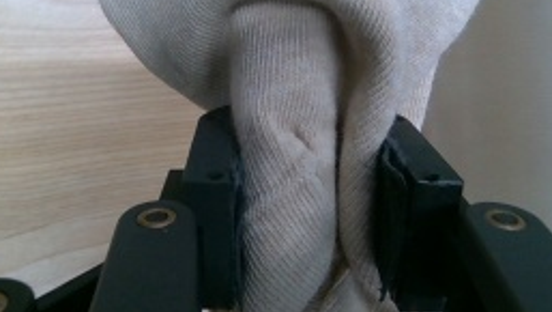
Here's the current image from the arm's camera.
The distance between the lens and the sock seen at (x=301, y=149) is 9.0 cm.
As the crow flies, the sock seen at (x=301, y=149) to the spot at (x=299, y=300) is 3.0 cm.
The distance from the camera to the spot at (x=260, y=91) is 8.9 cm.
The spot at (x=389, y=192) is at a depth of 8.8 cm.
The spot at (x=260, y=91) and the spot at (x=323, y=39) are 1.5 cm apart.
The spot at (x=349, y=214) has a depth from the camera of 9.5 cm.
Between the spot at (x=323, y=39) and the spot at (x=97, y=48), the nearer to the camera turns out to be the spot at (x=323, y=39).
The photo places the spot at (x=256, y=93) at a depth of 8.9 cm.
